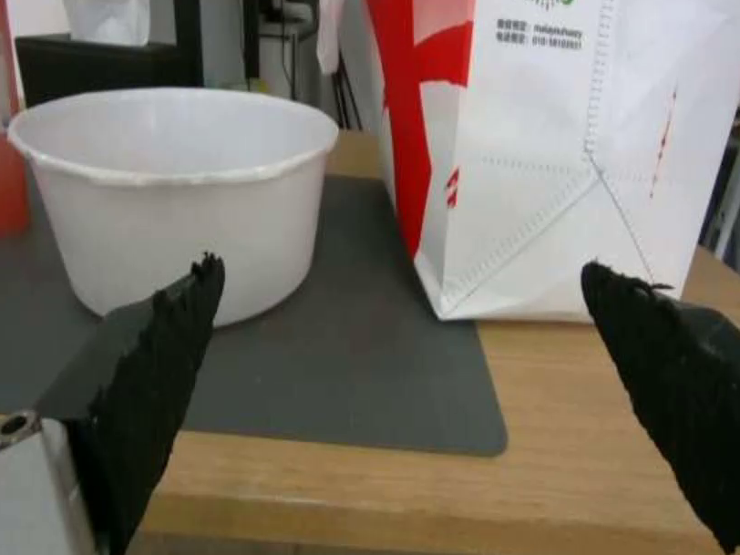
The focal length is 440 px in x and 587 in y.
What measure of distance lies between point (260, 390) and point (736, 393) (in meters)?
0.240

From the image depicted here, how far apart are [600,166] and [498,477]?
0.177m

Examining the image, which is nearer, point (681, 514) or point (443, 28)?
point (681, 514)

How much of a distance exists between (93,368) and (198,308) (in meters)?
0.034

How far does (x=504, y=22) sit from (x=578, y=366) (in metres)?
0.184

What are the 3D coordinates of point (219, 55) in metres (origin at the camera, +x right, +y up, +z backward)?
(-0.412, 0.456, -1.200)

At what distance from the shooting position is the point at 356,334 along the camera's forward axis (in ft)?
1.075

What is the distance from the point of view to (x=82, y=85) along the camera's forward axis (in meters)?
0.646

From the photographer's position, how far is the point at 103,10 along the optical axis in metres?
0.661

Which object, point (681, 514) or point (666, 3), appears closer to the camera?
point (681, 514)

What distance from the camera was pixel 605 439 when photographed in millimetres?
262

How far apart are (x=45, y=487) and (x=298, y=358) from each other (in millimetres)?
239

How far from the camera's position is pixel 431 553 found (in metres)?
0.218

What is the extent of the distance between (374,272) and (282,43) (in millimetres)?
1645

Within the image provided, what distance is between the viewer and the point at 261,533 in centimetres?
21.9

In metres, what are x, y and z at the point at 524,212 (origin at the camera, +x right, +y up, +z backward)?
(0.109, 0.034, -0.310)

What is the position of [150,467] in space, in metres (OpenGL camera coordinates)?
(-0.045, -0.029, -0.090)

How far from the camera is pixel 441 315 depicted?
33.3cm

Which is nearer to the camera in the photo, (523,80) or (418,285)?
(523,80)

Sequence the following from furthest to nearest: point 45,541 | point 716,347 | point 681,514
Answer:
point 681,514, point 716,347, point 45,541

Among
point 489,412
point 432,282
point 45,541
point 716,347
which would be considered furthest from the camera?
point 432,282

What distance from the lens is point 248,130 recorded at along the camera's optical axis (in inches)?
17.27

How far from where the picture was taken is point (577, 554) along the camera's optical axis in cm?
21.6
